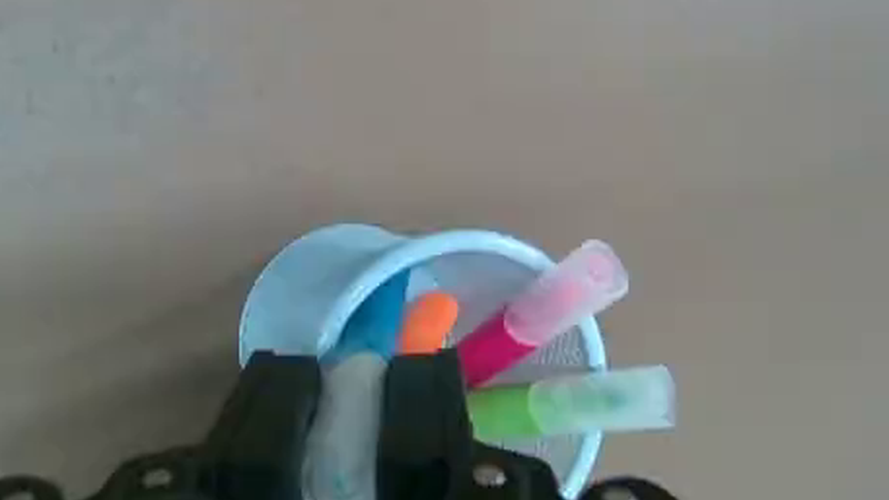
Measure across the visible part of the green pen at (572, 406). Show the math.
Real span: about 1.5 cm
Edges: (569, 375), (575, 433)
Span in the image = sqrt((575 - 569)^2 + (433 - 375)^2) = 58 px
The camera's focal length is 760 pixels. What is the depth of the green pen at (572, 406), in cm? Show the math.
Distance from the camera = focal length * real span / span in the image = 760 * 1.5 / 58 = 19.7 cm
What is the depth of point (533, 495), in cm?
10.1
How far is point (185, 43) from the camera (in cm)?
26.2
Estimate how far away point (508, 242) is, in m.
0.209
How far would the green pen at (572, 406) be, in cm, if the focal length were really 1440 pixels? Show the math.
Distance from the camera = focal length * real span / span in the image = 1440 * 1.5 / 58 = 37.2 cm
